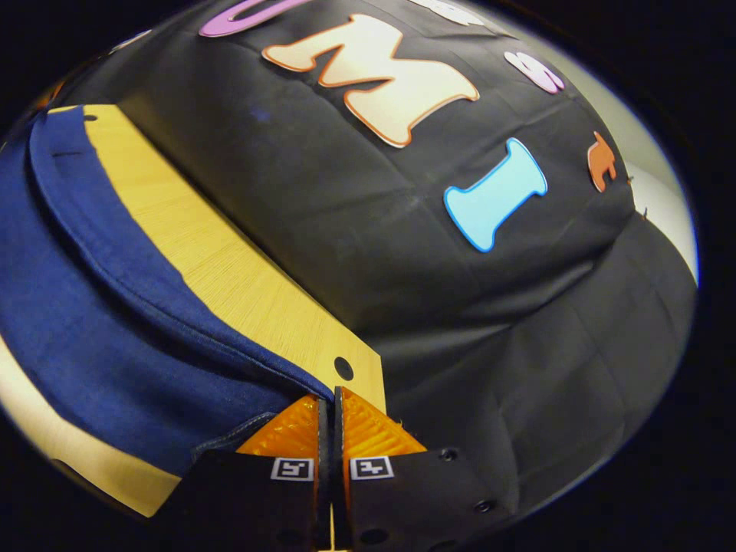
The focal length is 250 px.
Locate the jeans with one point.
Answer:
(93, 330)

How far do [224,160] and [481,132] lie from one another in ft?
1.629

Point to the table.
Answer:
[224, 268]

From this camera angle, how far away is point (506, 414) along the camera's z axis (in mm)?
539

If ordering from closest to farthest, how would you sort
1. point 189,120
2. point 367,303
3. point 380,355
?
point 189,120 < point 367,303 < point 380,355

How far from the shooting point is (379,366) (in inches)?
24.07

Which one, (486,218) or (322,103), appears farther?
(486,218)

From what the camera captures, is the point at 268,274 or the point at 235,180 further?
the point at 268,274

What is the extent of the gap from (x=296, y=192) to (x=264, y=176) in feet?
0.230

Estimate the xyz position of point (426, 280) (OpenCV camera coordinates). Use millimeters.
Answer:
(132, 10, 537)

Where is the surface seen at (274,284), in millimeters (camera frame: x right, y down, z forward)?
(-181, 19, 453)

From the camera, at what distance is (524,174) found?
418 mm

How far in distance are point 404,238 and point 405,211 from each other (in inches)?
2.40

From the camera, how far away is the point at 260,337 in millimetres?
324

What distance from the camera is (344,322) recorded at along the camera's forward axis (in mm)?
598

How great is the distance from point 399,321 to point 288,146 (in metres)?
0.515

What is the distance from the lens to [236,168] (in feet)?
1.193

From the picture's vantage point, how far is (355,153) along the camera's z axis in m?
0.376

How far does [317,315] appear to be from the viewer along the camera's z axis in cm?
52.0
